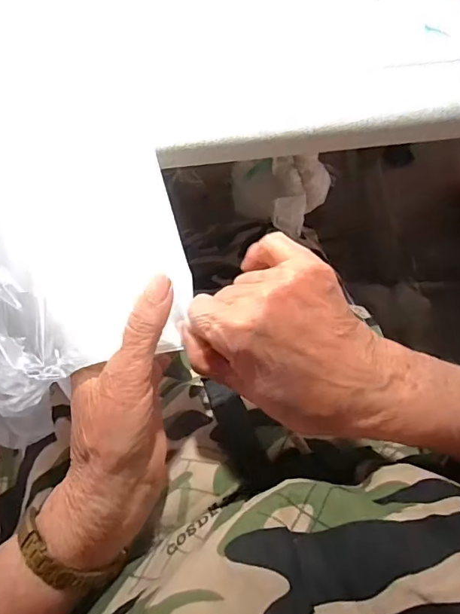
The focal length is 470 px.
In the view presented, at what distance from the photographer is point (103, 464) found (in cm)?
22.8

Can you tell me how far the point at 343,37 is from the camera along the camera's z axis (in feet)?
1.172

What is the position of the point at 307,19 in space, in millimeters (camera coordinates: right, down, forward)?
(58, -219, 360)

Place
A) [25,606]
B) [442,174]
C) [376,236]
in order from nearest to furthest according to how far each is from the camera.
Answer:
[25,606] < [376,236] < [442,174]

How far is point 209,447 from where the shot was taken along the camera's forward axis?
0.310m

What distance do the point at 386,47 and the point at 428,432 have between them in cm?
27.9

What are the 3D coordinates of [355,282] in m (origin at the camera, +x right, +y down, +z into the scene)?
(0.247, -0.047, 0.942)

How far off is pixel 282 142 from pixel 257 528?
0.849 ft

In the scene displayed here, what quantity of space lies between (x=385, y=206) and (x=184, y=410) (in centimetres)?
74.2

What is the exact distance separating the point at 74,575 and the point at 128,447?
0.069 metres

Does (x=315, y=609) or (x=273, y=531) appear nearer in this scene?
(x=315, y=609)

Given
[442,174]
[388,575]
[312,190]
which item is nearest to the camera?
[388,575]

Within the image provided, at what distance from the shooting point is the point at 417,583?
18.6cm

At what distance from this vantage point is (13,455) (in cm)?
40.6

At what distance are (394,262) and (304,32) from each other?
2.110 feet

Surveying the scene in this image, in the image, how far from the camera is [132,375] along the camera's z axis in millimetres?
234

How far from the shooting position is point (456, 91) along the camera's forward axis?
34.9 cm

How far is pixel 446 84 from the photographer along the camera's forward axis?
34.9 cm

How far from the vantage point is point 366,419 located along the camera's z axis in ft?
0.786

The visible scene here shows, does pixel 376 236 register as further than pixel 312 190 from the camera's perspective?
Yes

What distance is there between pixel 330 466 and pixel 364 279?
689 millimetres

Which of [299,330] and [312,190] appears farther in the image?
[312,190]

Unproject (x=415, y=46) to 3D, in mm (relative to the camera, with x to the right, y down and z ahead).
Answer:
(135, -191, 351)
